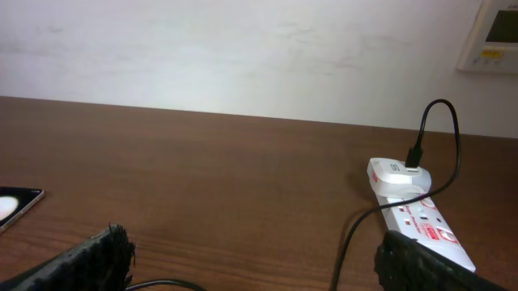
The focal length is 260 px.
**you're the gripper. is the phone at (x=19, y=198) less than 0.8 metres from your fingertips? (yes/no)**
yes

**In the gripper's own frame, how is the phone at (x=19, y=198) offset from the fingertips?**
left: 0.320 metres, down: 0.139 metres and forward: 0.213 metres

